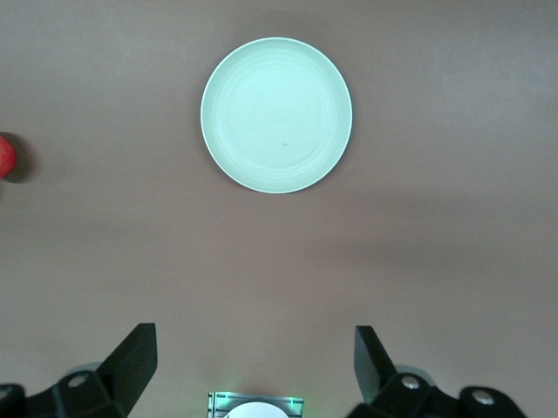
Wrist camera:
In this image, the depth of the spot at pixel (368, 104) is roughly 0.52 meters.
The distance from the camera to the spot at pixel (479, 283) comes out to 0.60 meters.
In camera coordinates, the spot at pixel (57, 134) has a depth of 0.53 meters.
Measured from the camera, the spot at pixel (398, 337) is 0.63 meters away.
The Euclidean distance from the spot at pixel (259, 391) to the spot at pixel (398, 337) measures 0.29 meters.
distance from the spot at pixel (57, 134) to the spot at pixel (185, 222) is roughly 0.24 meters
The distance from the spot at pixel (479, 283) to the spot at pixel (17, 270) is 0.83 meters.
